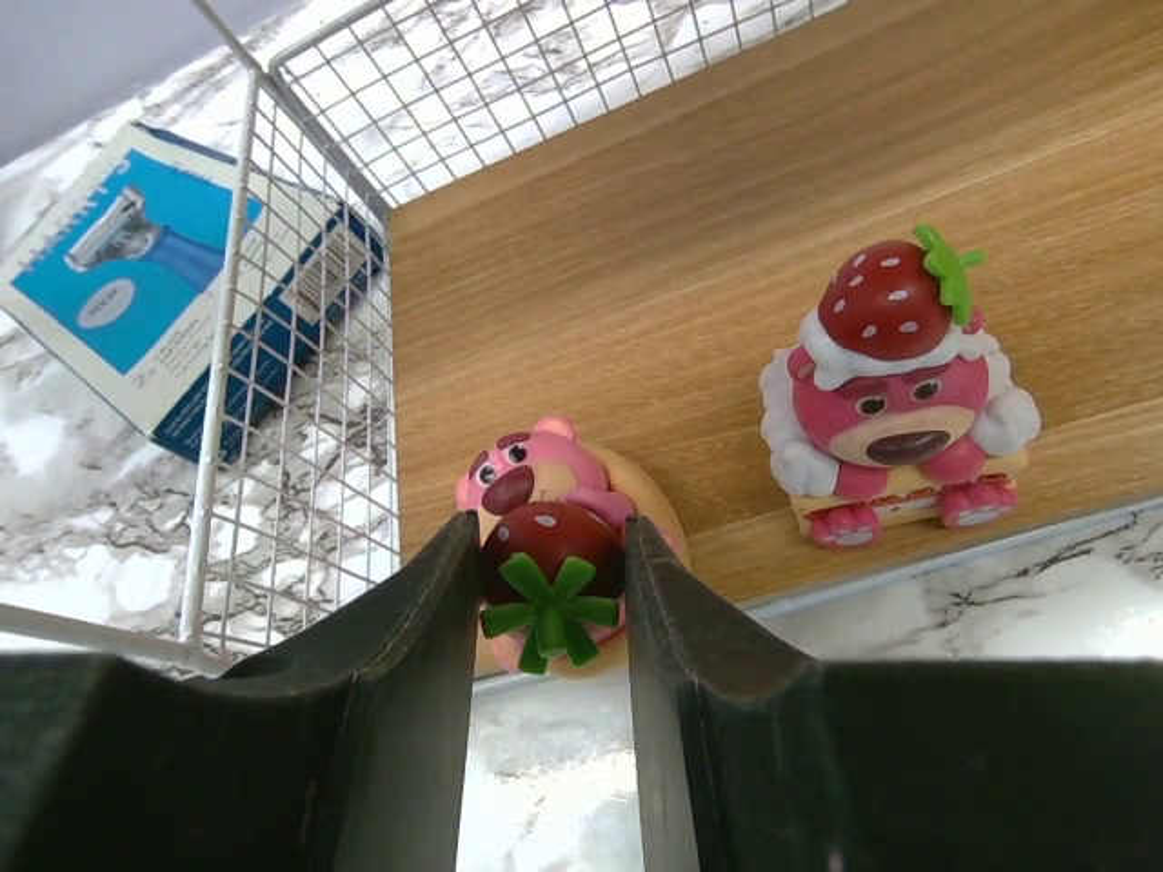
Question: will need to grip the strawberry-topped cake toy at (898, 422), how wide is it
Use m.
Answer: It's about 0.050 meters across.

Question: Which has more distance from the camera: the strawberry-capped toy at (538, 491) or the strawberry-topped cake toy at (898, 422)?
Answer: the strawberry-capped toy

